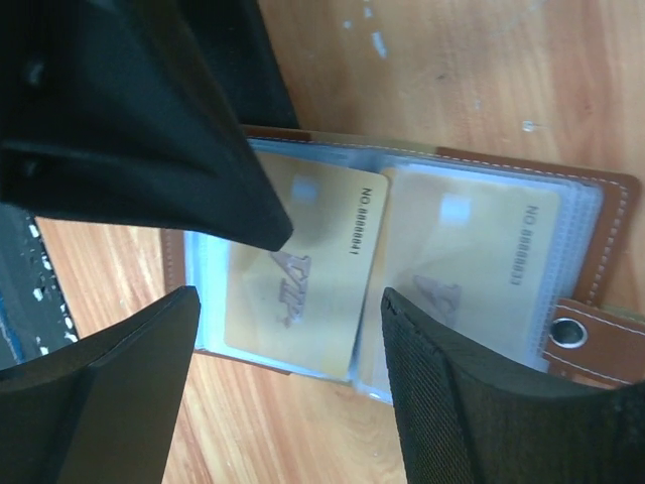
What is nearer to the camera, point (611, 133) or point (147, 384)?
point (147, 384)

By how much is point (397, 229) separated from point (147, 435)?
0.10 m

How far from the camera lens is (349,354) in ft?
0.55

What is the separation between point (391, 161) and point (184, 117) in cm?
7.0

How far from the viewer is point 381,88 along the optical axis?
0.15 metres

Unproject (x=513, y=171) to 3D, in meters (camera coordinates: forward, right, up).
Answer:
(0.135, 0.058, 0.021)

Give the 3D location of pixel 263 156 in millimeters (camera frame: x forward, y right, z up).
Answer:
(153, -21, 30)

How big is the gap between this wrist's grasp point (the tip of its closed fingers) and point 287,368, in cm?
4.7

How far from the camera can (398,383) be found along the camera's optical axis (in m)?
0.12

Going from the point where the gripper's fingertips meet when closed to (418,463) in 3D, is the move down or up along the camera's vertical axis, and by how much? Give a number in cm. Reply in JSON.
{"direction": "down", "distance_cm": 3.1}

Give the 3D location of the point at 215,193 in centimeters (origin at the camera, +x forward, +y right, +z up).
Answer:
(11.9, -3.0, 1.4)

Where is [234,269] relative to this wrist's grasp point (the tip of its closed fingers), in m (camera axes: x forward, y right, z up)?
(0.024, -0.023, 0.008)

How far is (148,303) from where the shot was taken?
22.1 cm

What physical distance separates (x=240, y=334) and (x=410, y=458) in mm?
95

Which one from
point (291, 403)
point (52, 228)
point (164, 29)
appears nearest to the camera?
point (164, 29)

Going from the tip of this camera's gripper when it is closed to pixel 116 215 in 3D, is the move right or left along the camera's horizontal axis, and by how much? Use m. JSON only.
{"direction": "left", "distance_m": 0.044}

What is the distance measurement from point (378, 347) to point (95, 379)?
0.11 meters

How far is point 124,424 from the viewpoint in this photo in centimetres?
8.8

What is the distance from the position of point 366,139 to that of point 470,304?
0.07m

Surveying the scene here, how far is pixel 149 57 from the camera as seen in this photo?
86 mm

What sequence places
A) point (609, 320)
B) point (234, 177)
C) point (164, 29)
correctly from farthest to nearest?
point (609, 320)
point (234, 177)
point (164, 29)

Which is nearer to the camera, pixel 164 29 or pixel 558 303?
pixel 164 29

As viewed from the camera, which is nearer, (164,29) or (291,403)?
(164,29)

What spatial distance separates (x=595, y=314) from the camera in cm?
13.5

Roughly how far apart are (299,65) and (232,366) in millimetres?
141

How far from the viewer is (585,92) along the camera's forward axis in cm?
12.7

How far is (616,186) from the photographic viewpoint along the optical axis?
0.13 m
